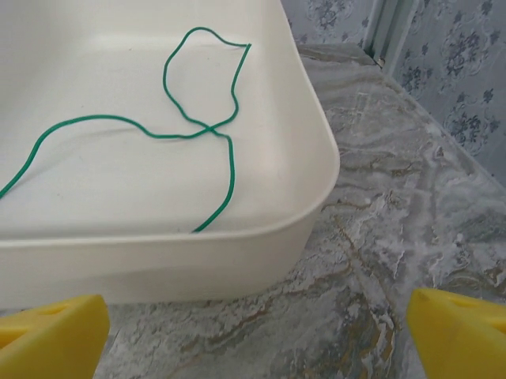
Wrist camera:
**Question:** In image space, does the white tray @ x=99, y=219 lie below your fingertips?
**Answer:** No.

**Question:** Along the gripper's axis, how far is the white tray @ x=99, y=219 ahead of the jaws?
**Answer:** About 4.2in.

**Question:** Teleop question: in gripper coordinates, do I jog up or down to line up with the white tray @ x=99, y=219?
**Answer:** Go down.

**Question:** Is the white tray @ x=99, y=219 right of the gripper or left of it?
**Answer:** Should be left.

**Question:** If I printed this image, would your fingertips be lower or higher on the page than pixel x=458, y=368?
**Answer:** In the image, the fingertips appear higher than pixel x=458, y=368.

